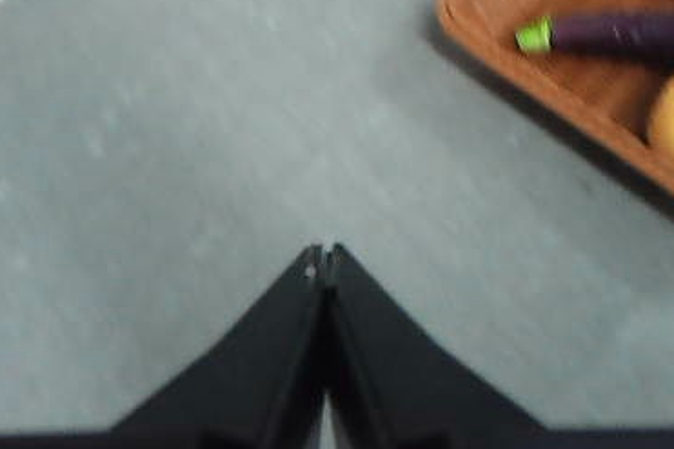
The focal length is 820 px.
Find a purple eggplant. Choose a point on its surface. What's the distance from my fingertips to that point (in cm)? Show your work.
Where the fingertips would meet: pixel (323, 271), depth ≈ 13.3 cm
Purple eggplant: pixel (664, 39), depth ≈ 59.0 cm
Forward = object depth − fingertip depth = 59.0 − 13.3 = 45.7 cm
Right of the fingertips ≈ 24.2 cm
Down from the fingertips ≈ -7.4 cm
Total distance = √(forward² + right² + down²) = √(45.7² + 24.2² + (-7.4)²) = 52.2 cm
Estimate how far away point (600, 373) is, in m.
0.51
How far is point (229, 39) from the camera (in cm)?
72.9
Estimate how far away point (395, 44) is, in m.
0.69
